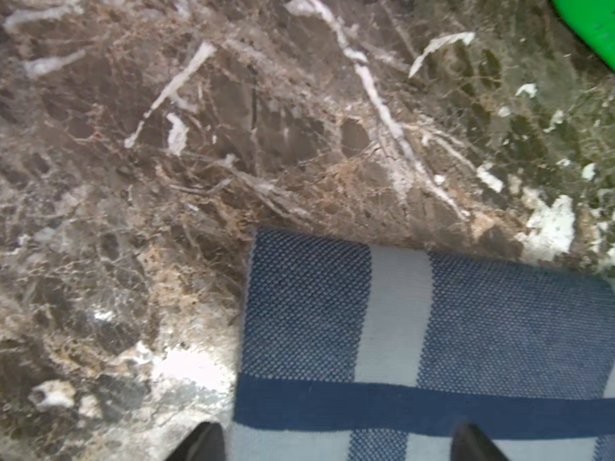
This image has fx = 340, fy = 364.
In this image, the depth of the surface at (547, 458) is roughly 17.2 cm.
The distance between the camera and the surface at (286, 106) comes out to 16.4 cm.
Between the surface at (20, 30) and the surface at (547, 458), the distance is 31.0 cm.
